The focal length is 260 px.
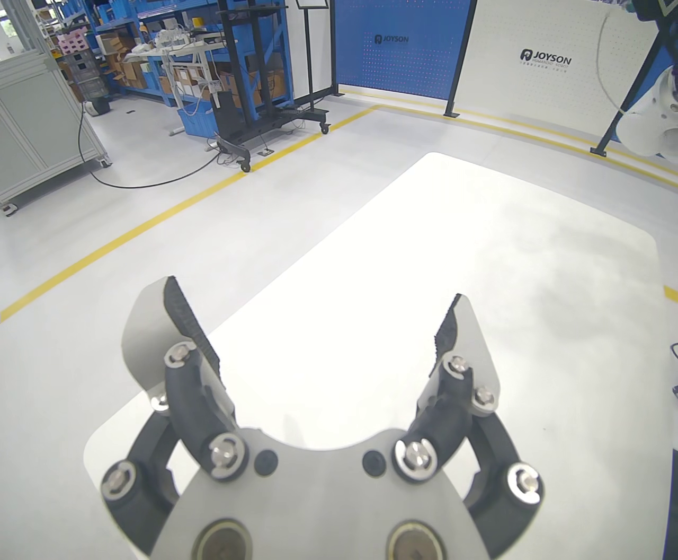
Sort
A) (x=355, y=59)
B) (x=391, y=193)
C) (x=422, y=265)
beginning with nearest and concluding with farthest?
(x=422, y=265) → (x=391, y=193) → (x=355, y=59)

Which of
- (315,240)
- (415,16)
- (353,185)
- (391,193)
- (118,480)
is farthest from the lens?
(415,16)

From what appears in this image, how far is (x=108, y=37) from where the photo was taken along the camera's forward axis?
3292 mm

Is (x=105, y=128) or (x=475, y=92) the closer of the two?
(x=475, y=92)

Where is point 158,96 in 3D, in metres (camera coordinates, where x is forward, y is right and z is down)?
(3.773, -2.607, -2.968)

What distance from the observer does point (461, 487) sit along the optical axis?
257 millimetres

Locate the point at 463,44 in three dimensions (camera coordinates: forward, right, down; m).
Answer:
(2.200, 1.305, -2.253)

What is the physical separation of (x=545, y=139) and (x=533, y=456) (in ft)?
10.45

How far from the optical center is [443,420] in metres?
0.07

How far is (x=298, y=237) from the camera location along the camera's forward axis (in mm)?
1449

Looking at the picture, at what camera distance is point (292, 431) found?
0.965 feet

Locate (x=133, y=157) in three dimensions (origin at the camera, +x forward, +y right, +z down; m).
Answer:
(2.353, -1.851, -1.237)

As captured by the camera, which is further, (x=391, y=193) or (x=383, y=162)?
(x=383, y=162)

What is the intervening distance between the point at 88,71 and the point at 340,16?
3.58 meters

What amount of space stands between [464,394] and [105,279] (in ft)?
5.70

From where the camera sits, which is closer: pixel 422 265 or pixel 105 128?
pixel 422 265

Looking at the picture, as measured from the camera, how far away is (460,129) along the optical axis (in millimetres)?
2447

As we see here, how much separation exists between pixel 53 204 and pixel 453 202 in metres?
2.83

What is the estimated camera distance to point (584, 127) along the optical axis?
203.5cm

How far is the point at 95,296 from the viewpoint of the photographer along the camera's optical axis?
1.24 meters

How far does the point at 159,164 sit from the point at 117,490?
9.242ft

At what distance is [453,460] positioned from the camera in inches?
10.80

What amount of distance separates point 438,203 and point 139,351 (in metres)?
0.63
